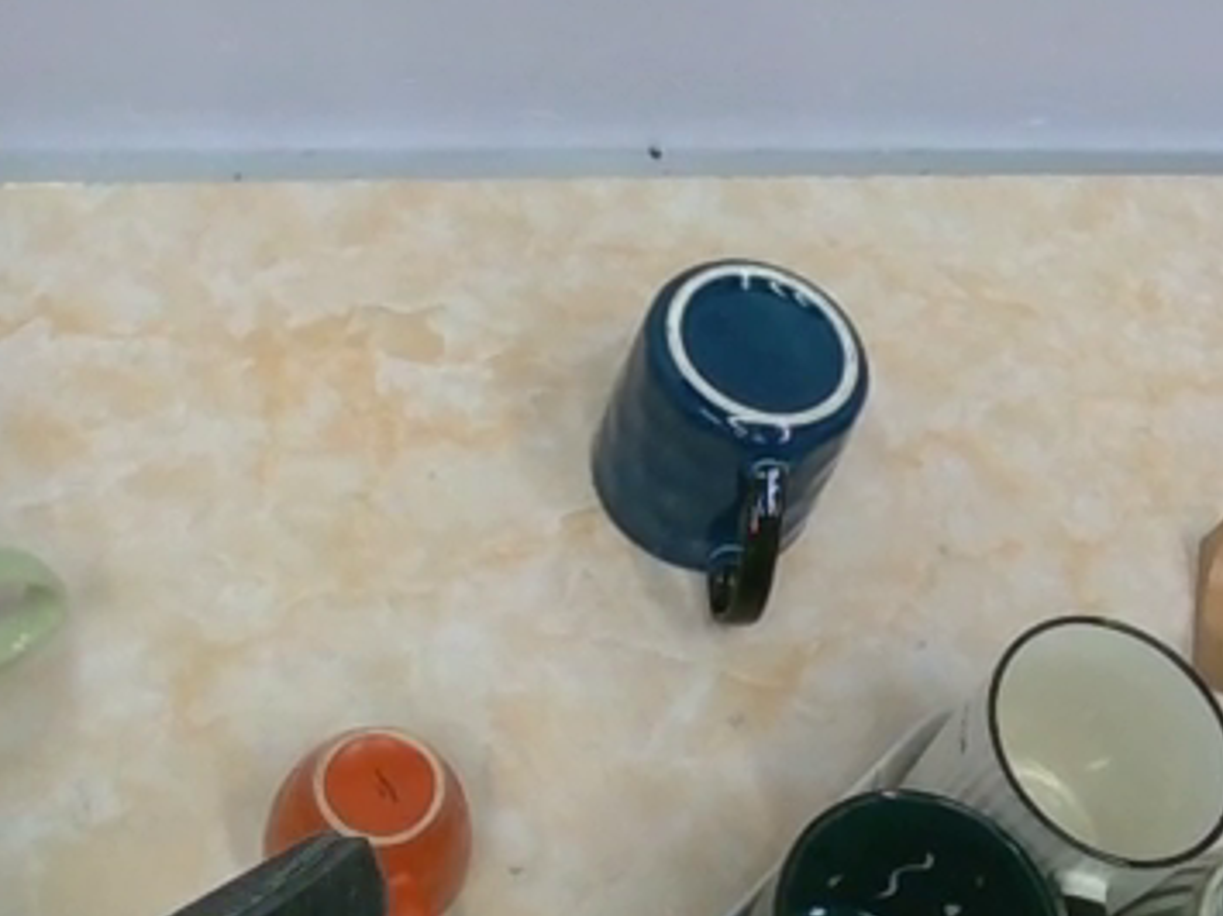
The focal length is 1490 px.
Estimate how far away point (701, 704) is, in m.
0.549
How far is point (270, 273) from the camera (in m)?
0.576
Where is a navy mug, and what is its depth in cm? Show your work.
Pixel: (738, 394)
Edges: (658, 556), (795, 277)
Span in pixels = sqrt((795 - 658)^2 + (556 - 277)^2) = 311 px
True span ≈ 11.4 cm
Distance = focal length * true span / span in pixels = 1490 * 11.4 / 311 = 54.6 cm
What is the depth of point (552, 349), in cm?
60.1
